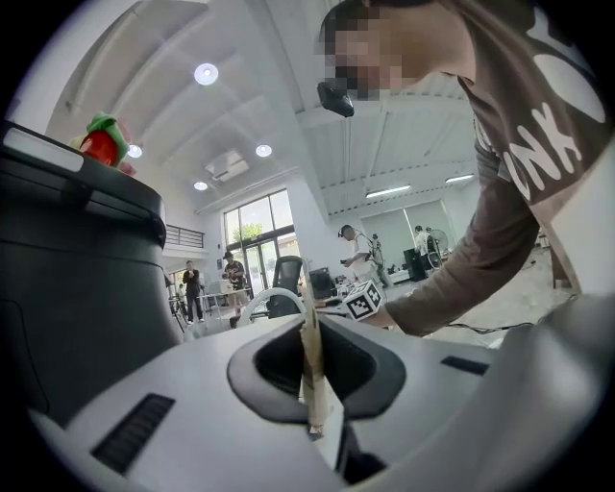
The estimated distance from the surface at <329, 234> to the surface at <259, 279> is 300.0cm.
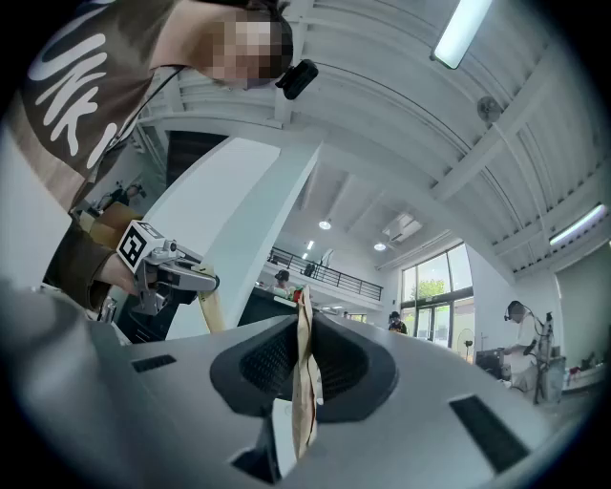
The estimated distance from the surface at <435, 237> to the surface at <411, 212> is 134.6cm.
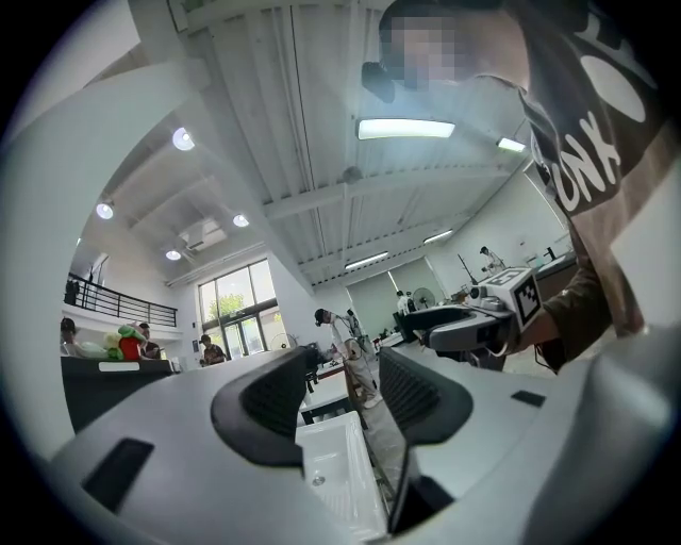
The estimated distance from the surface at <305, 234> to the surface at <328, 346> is 342.9cm.
